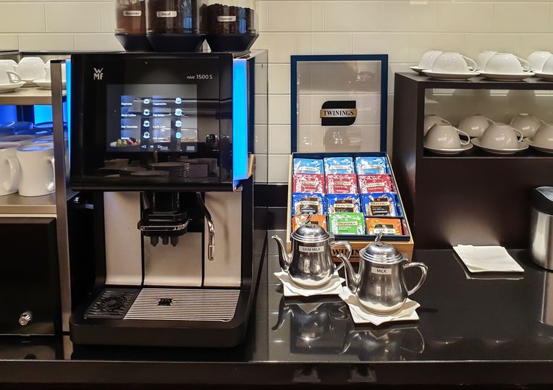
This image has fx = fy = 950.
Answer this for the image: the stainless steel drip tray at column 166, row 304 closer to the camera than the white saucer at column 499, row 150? Yes.
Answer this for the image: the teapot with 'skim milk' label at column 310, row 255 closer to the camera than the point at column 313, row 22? Yes.
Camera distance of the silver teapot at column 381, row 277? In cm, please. 185.7 cm.
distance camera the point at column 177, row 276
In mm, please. 1926 mm.
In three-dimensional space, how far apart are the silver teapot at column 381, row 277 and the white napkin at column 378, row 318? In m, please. 0.081 m.
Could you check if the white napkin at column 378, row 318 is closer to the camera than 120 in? Yes.
